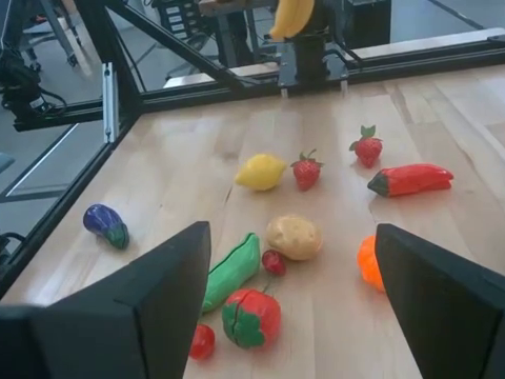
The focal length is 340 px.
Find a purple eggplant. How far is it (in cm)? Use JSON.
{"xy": [101, 220], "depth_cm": 38.7}
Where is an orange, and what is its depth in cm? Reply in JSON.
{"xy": [367, 263], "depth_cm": 27.5}
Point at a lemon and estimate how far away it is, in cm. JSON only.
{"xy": [260, 173], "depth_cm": 40.9}
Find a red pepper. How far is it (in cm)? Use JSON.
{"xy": [409, 179], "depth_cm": 35.8}
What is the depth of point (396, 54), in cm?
65.3
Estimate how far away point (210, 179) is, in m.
0.466
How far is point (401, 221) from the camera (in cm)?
34.4
